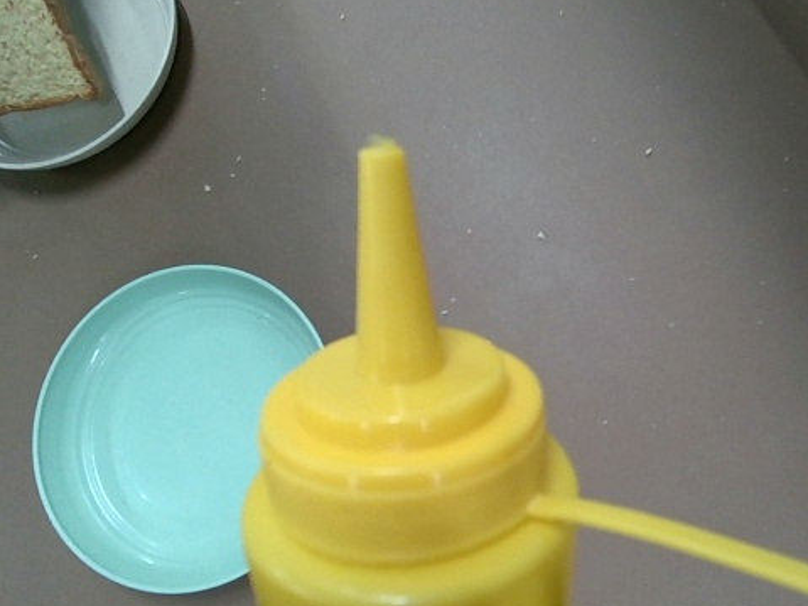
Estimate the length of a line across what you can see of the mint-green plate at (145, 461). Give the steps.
Actual size ≈ 19.6 cm
Edge pixels: (111, 578), (214, 268)
Apparent size = √((214 - 111)² + (578 - 268)²) = 327 px
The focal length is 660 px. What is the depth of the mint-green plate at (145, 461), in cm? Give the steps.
Depth = focal length · actual size / apparent size = 660 · 19.6 / 327 = 39.6 cm
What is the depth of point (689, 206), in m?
0.41
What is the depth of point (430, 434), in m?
0.08
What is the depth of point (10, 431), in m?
0.43
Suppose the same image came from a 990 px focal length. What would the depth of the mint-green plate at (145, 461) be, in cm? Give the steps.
Depth = focal length · actual size / apparent size = 990 · 19.6 / 327 = 59.3 cm
